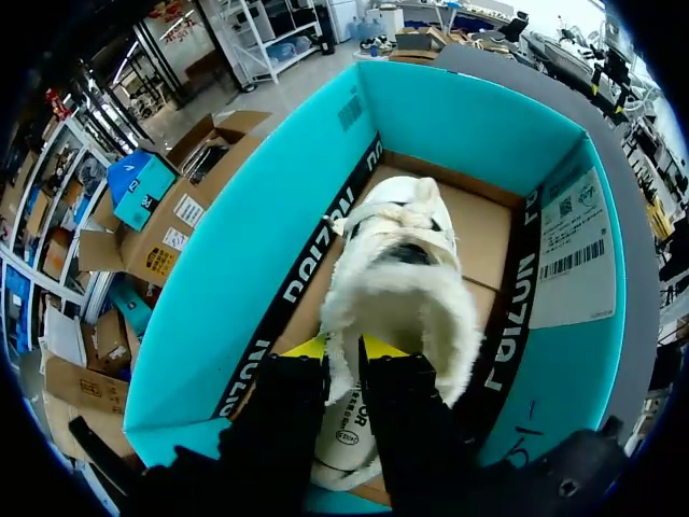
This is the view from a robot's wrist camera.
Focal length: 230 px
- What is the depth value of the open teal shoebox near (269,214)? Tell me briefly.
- Around 13.6 centimeters.
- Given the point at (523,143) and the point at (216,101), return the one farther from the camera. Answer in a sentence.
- The point at (216,101) is the farther one.
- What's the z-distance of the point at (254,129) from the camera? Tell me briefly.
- 118.6 centimeters.
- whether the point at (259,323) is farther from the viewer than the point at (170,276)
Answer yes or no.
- Yes
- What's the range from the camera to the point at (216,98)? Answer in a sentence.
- It's 219.1 centimeters away.
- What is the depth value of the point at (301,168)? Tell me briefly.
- Roughly 14.6 centimeters from the viewpoint.
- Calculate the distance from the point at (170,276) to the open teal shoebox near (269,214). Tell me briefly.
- Roughly 7.1 centimeters.
